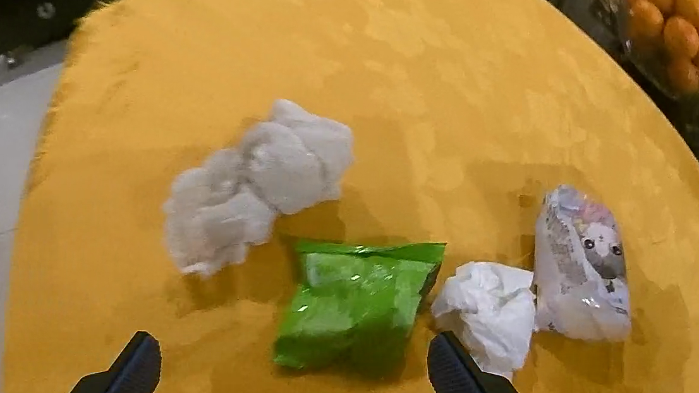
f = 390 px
If this image were displayed mirrored, would the white crumpled tissue show up on the left or right half?
a) right
b) left
b

From the camera's viewpoint, on which side of the printed tissue pack is the green wrapper not located: left or right?
a) left
b) right
b

Rotate the picture 270 degrees clockwise. Does the white crumpled tissue end up above or below the grey-white crumpled wad?
a) below
b) above
b

Which direction, left or right as seen in the image, should the printed tissue pack be nudged to get it closer to the green wrapper?
a) right
b) left
b

Which of the printed tissue pack or the grey-white crumpled wad leaves more empty space between itself and the bottom of the image?
a) the grey-white crumpled wad
b) the printed tissue pack
a

